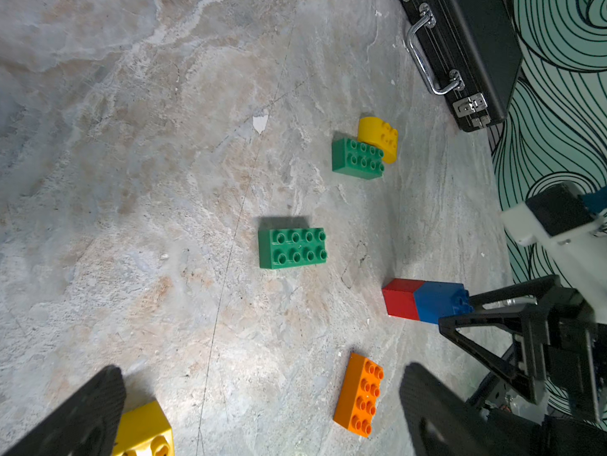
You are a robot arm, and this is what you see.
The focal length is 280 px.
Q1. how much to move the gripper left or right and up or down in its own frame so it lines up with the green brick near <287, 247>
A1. 2.3 cm to the right, then 5.0 cm down

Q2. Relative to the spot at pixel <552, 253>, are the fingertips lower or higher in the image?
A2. Lower

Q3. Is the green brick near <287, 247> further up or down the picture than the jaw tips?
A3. Up

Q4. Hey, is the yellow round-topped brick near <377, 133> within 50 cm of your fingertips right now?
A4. Yes

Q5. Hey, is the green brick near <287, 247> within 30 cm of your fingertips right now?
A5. Yes

